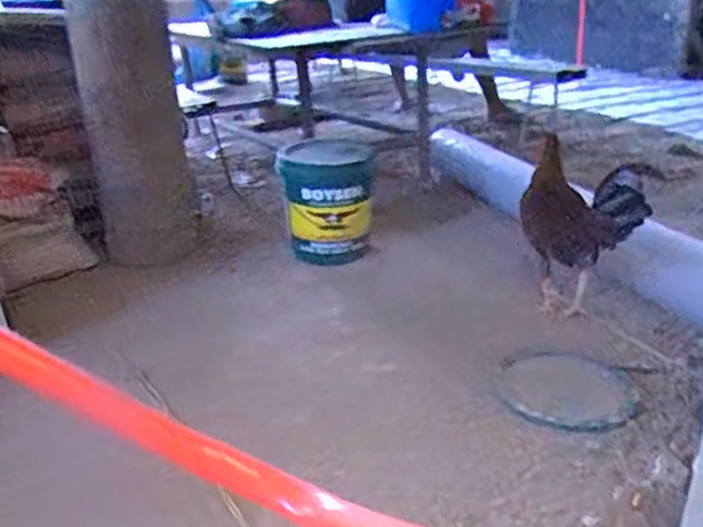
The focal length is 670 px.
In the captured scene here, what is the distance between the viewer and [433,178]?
9.406ft

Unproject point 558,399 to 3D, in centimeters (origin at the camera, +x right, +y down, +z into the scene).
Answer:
(42.3, 27.6, 137.5)

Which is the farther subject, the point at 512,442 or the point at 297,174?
the point at 297,174

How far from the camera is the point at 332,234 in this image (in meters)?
2.005

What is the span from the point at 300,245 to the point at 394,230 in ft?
0.955

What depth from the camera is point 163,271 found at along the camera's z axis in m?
2.251

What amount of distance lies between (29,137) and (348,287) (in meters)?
1.250

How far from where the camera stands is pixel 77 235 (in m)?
2.147

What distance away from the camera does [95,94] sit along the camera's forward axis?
193.0 cm

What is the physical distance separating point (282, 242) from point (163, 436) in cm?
146.7

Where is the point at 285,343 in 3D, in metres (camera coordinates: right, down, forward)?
(-0.158, 0.191, 1.614)

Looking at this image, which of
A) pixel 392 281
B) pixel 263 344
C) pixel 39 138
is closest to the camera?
pixel 263 344

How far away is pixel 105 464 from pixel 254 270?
767 mm

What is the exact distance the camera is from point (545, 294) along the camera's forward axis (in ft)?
5.796

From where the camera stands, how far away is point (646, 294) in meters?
1.797

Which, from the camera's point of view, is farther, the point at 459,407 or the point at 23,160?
the point at 23,160

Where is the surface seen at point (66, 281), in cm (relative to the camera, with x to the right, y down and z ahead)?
(-90.2, 5.7, 213.7)

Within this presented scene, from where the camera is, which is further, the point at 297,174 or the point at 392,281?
the point at 297,174

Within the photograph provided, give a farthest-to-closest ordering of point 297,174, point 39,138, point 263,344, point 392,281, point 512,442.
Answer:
point 39,138 > point 297,174 > point 392,281 > point 263,344 > point 512,442

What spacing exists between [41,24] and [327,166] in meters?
1.098

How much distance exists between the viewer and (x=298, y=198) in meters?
1.959

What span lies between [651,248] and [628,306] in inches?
6.58

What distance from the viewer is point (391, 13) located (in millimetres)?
2378
